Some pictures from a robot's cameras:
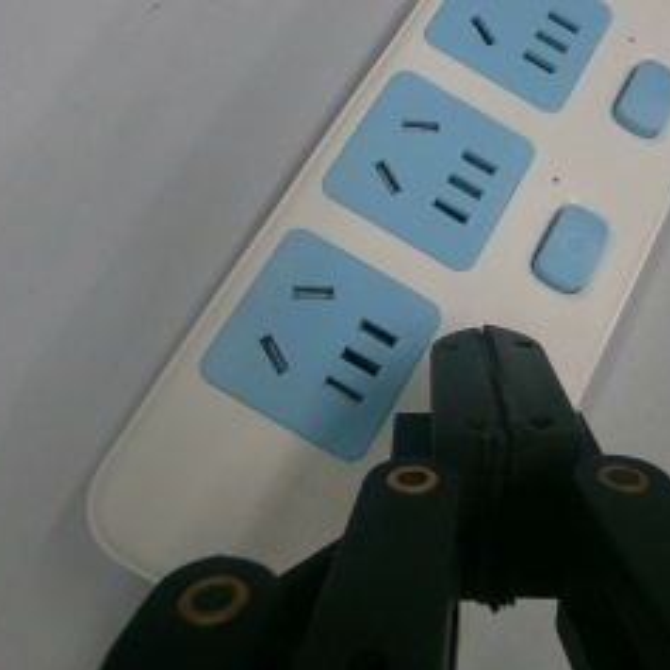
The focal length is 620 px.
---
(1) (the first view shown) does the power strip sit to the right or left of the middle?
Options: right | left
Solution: right
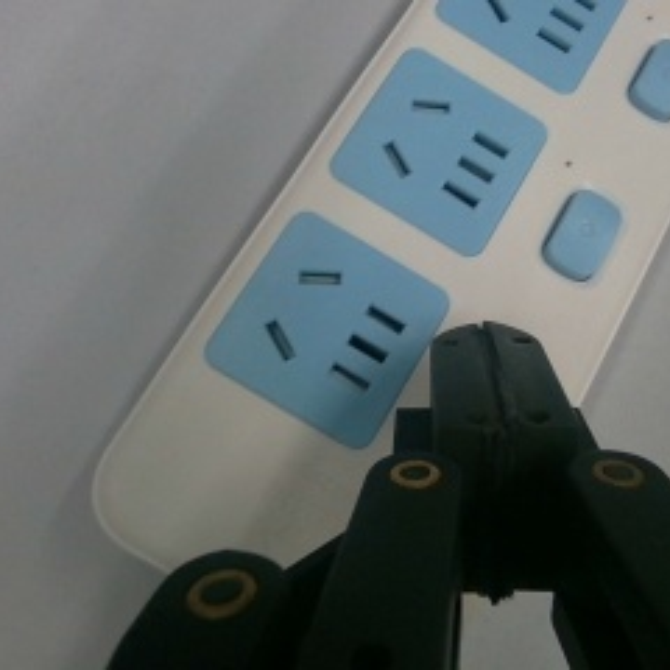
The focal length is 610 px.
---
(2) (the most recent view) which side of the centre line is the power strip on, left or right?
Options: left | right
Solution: right
